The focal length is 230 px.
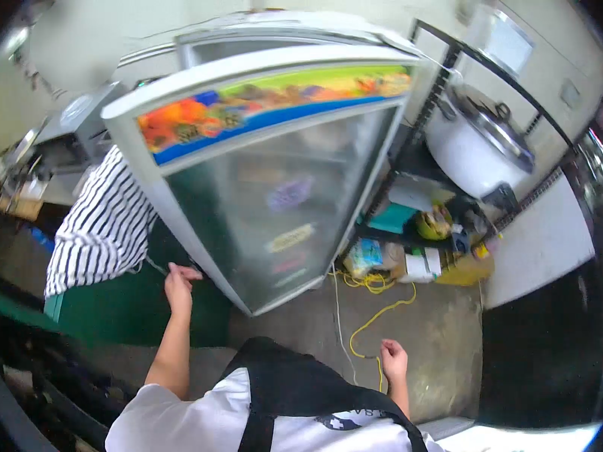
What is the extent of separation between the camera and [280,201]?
42.9 centimetres

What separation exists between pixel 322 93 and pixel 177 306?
442 mm

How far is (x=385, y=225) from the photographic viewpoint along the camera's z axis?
1006 millimetres

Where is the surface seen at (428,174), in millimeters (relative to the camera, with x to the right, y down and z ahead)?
(475, -197, 764)

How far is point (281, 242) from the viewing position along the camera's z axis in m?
0.58

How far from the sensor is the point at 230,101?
0.20 meters

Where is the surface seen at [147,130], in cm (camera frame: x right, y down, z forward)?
(-15.1, -9.6, 17.6)

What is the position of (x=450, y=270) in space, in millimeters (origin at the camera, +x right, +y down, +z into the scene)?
(1046, 309, 1364)

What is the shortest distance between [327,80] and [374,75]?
0.279ft

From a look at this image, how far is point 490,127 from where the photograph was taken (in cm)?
47.7

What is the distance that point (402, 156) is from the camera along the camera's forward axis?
71.2 centimetres

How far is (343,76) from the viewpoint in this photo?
0.820 feet

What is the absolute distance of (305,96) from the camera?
251 millimetres

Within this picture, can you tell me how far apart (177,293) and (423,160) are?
33.73 inches

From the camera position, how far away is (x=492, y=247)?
1.17m
